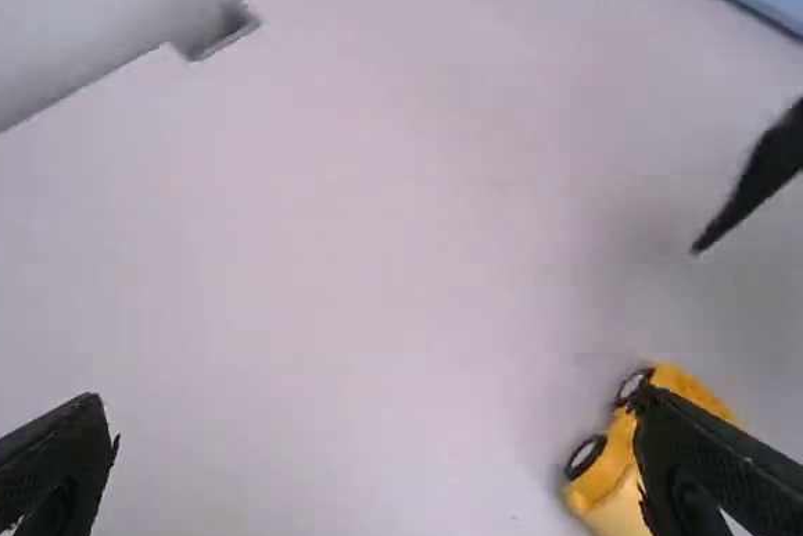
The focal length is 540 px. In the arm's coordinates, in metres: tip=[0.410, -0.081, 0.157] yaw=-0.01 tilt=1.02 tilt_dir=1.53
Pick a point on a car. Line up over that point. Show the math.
Car: at (601, 490)
Where the gripper would land: (353, 511)
Gap right in the picture ~ 0.116 m
Gap up in the picture ~ 0.007 m
Picture right, in the arm's axes = (cos(yaw), sin(yaw)) = (cos(-0.01), sin(-0.01)) = (1.000, -0.010)
Picture up, in the arm's axes = (-sin(yaw), cos(yaw)) = (0.010, 1.000)
Move = gap right * picture right + gap up * picture up = 0.116 * (1.000, -0.010) + 0.007 * (0.010, 1.000) = (0.116, 0.006) m
New position = tip + move = (0.410, -0.081) + (0.116, 0.006) = (0.526, -0.075) m
Distance to move = sqrt(0.116**2 + 0.006**2) = 0.116 m
Lined up already (within 0.02 m)? 0.116 >= 0.02, so no
